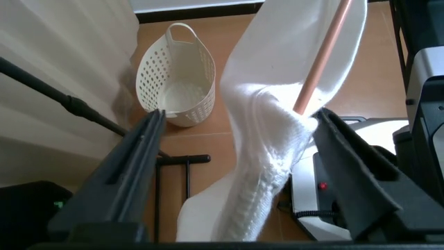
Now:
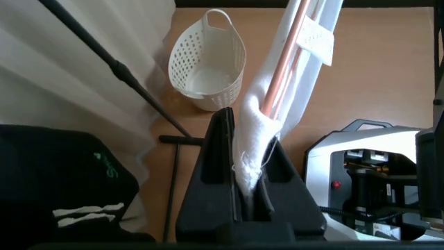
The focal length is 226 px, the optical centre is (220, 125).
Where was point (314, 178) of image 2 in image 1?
[302, 181]
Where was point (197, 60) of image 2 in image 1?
[166, 75]
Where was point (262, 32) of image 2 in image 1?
[229, 40]
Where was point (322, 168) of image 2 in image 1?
[308, 170]
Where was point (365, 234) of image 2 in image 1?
hidden
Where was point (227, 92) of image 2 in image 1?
[201, 106]
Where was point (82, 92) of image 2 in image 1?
[39, 129]
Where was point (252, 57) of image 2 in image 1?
[222, 66]
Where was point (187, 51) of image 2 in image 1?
[154, 68]
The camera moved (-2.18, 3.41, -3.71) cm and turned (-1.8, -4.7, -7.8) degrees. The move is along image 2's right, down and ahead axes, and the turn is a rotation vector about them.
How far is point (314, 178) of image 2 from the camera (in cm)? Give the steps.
Same point in image 1: (302, 181)
Lens distortion: small
Corrected for the turn = (302, 181) rotated by (1.8, 4.7, 7.8) degrees = (315, 187)
Parallax in y = 187 - 178 = 9 px, too small to triangulate
Depth: about 94.6 cm
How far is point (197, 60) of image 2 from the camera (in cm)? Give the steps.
Same point in image 1: (166, 75)
Lens distortion: small
Corrected for the turn = (166, 75) rotated by (1.8, 4.7, 7.8) degrees = (193, 63)
Parallax in x = 193 - 197 = -4 px, too small to triangulate
Depth: about 133.1 cm
